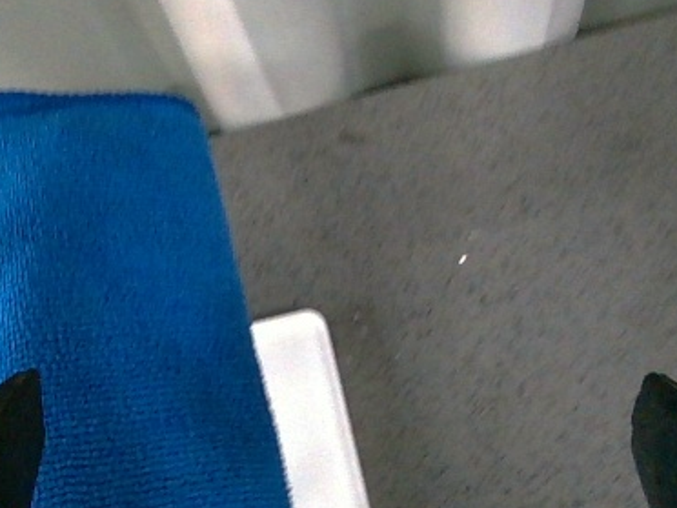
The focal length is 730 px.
The distance from the fingertips to the blue towel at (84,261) is 129 millimeters.
